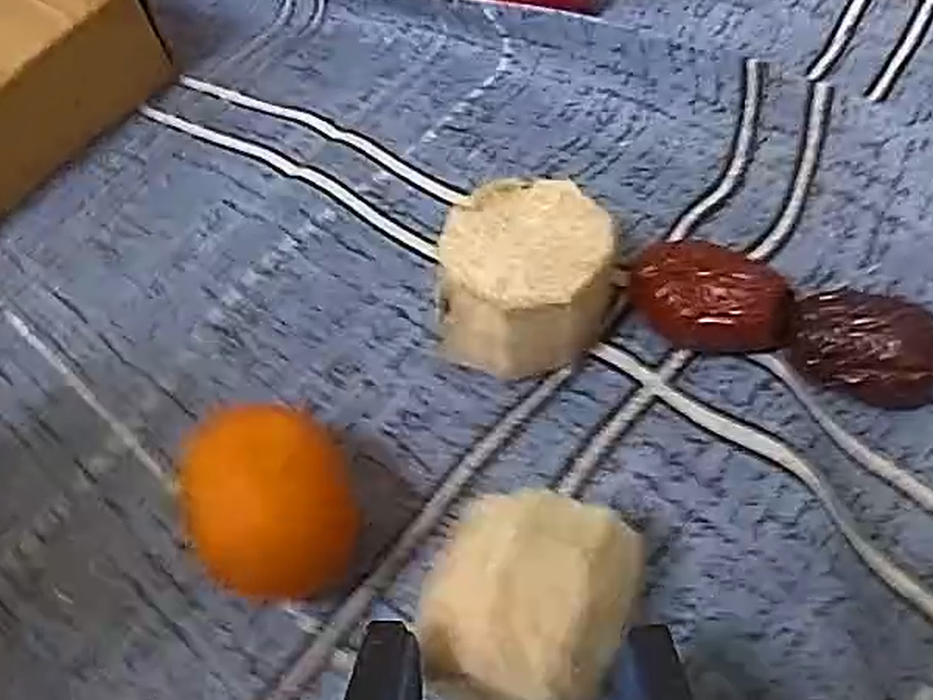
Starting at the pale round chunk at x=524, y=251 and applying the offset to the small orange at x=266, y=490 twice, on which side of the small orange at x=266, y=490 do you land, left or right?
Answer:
left
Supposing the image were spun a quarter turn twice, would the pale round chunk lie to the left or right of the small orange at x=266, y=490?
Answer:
left
